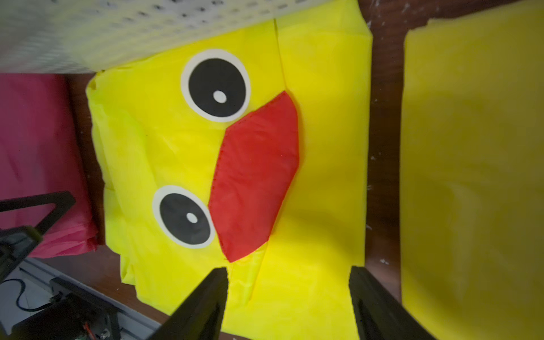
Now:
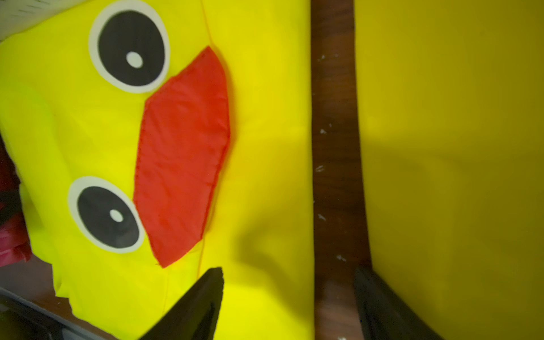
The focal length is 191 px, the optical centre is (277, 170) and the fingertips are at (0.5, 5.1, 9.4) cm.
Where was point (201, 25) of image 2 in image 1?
[278, 74]
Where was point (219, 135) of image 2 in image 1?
[290, 159]
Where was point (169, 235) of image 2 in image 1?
[237, 236]
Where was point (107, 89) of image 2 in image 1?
[193, 118]
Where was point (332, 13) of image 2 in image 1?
[386, 67]
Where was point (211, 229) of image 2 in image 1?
[275, 233]
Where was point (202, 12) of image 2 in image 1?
[281, 65]
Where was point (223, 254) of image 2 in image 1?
[282, 254]
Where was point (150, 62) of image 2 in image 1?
[232, 99]
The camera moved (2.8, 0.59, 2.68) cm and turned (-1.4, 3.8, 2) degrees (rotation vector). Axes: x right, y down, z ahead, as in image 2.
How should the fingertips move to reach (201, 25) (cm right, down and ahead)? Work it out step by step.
Same point in image 1: (278, 74)
Lens distortion: small
Corrected for the turn = (278, 74) rotated by (1.4, -3.8, -2) degrees = (262, 68)
Parallax in x = 262 − 201 = 61 px
Pixels from centre = 262 − 277 = -15 px
Depth = (focal length × move right − pixels from centre × move ahead) ÷ parallax = (191 × 2.8 − (-15) × 2.68) ÷ 61 = (534.8 − (-40.2)) ÷ 61 = 575 ÷ 61 = 9.4 cm
Right of the camera ≈ -3.8 cm
Down from the camera ≈ -6.7 cm
Offset = (right, down, depth) − fingertips = (-3.8, -6.7, 9.4) − (0.5, 5.1, 9.4) = (-4.3, -11.8, 0.0) cm
If I closed now, would that point be between the fingertips? no
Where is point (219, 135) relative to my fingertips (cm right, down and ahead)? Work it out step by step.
Same point in image 1: (290, 159)
Lens distortion: small
Corrected for the turn = (290, 159) rotated by (1.4, -3.8, -2) degrees = (277, 154)
Parallax in x = 277 − 219 = 58 px
Pixels from centre = 277 − 277 = 0 px
Depth = (focal length × move right − pixels from centre × move ahead) ÷ parallax = (191 × 2.8 − 0 × 2.68) ÷ 58 = (534.8 − 0) ÷ 58 = 534.8 ÷ 58 = 9.2 cm
Right of the camera = (x − centre x) × depth ÷ focal length = (219 − 277) × 9.2 ÷ 191 = -2.8 cm
Down from the camera = (y − centre y) × depth ÷ focal length = (135 − 170) × 9.2 ÷ 191 = -1.7 cm
Offset = (right, down, depth) − fingertips = (-2.8, -1.7, 9.2) − (0.5, 5.1, 9.4) = (-3.3, -6.8, -0.2) cm
If I closed now, would that point be between the fingertips? no
